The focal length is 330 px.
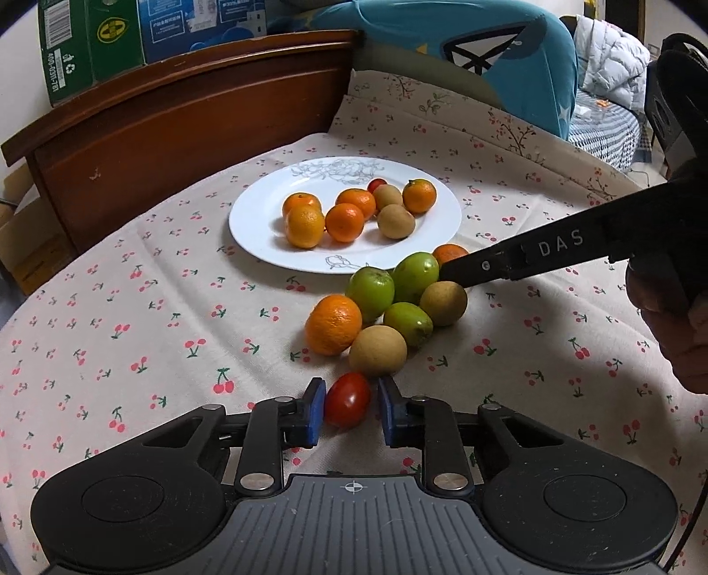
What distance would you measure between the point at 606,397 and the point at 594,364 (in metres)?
0.03

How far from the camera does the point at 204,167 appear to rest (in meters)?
0.36

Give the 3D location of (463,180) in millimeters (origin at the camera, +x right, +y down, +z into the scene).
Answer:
(123, -143, 344)

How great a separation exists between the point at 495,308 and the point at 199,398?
0.19 metres

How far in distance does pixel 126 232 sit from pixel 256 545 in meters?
0.35

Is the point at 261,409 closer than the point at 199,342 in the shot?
Yes

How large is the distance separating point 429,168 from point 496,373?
280mm

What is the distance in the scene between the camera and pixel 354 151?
40.1 cm

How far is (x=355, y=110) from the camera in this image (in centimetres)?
41.5

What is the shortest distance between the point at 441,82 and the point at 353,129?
14.8 centimetres

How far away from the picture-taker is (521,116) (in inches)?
11.21

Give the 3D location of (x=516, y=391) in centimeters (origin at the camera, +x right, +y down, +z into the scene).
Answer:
(8.9, 4.7, 16.3)

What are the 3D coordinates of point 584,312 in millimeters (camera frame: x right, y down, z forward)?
(166, 4, 198)

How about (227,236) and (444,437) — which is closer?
(444,437)

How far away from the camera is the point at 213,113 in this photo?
0.32m

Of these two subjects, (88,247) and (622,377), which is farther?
(88,247)

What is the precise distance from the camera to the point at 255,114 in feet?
1.19

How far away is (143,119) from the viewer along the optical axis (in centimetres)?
26.7

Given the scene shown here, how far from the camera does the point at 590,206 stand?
0.30m

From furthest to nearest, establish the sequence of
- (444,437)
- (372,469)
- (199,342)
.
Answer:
1. (199,342)
2. (372,469)
3. (444,437)

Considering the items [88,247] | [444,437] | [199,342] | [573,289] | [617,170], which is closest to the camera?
[444,437]

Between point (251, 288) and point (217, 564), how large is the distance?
0.20 meters

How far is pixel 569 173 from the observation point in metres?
0.30
